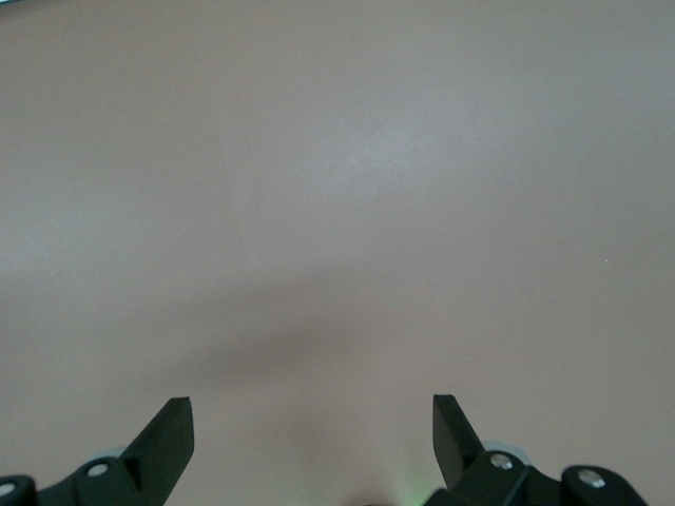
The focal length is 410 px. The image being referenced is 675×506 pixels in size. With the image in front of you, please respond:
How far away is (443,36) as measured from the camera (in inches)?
24.18

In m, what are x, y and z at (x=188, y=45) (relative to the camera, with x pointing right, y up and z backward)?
(-0.233, 0.320, -0.620)

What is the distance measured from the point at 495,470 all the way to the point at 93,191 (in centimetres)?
71.7

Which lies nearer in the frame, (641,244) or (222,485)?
(641,244)

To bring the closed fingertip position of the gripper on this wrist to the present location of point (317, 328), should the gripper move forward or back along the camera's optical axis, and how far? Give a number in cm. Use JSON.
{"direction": "forward", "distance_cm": 51.3}

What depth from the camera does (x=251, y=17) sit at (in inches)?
24.15

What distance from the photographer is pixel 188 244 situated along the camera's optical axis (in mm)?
660

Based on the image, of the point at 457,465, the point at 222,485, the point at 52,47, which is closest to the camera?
the point at 457,465

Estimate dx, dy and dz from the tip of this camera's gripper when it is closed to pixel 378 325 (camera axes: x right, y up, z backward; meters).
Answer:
(0.073, -0.057, -0.511)

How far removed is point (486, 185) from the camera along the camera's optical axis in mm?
643

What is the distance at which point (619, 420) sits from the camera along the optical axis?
69.3 centimetres

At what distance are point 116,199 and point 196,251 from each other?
0.152 meters

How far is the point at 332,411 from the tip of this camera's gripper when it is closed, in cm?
57.1

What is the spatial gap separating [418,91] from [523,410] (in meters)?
0.557

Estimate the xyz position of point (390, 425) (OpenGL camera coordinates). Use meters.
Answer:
(0.087, -0.293, -0.698)

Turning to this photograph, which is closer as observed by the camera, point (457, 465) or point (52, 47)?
point (457, 465)

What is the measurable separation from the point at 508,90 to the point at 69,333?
81.5 centimetres

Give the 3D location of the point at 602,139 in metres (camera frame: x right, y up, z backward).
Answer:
(0.410, 0.180, -0.632)

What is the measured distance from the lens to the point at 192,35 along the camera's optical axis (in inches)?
24.32

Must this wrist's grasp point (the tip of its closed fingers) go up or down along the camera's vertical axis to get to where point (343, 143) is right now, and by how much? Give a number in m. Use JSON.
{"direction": "up", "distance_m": 0.233}

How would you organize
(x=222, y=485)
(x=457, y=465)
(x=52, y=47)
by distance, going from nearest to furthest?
(x=457, y=465) < (x=52, y=47) < (x=222, y=485)

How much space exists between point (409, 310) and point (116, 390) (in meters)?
0.517

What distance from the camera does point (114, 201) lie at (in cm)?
65.2

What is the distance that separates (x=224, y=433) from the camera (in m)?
0.702

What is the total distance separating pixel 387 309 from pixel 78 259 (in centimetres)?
51.3

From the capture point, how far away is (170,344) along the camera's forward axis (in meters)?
0.681

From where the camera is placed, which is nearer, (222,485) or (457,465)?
(457,465)
